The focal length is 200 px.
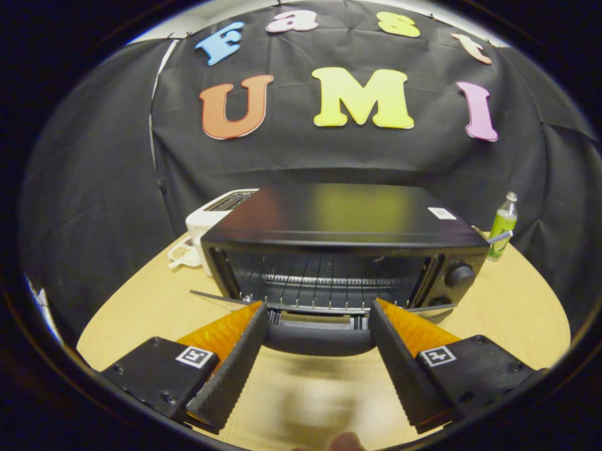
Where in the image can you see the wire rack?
[321, 282]

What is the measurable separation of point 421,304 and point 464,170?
76.6 centimetres

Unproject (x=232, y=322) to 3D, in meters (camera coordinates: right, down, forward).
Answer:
(-0.046, 0.071, 0.111)

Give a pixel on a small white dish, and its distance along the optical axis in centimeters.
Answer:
(184, 254), 53.8 centimeters

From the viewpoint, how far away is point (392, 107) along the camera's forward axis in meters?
0.58

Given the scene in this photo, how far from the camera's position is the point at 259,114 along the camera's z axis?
2.244 ft

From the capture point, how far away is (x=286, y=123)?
2.249 feet

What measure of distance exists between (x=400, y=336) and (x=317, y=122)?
0.78 metres

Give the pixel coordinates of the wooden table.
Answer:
[509, 313]

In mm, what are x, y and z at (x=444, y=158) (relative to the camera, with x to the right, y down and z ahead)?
(569, -319, 614)

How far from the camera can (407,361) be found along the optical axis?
2.41 inches

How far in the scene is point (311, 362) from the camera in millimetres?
236

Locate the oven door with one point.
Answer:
(315,335)

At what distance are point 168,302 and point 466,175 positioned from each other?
44.93 inches

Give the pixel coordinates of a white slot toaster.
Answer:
(214, 216)

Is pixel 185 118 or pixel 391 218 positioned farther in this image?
pixel 185 118

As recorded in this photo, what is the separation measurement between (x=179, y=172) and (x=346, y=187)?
2.864 feet

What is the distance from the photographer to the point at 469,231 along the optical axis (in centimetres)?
19.7

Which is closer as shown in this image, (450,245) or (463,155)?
(450,245)

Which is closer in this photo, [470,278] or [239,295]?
[470,278]

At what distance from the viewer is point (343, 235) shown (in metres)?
0.22

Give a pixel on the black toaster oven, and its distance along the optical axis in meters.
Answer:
(346, 244), 0.202 meters

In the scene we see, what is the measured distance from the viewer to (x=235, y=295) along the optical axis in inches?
10.26
